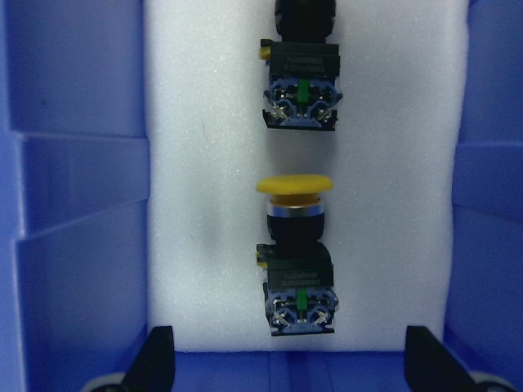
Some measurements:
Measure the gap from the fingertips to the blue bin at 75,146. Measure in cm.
11.2
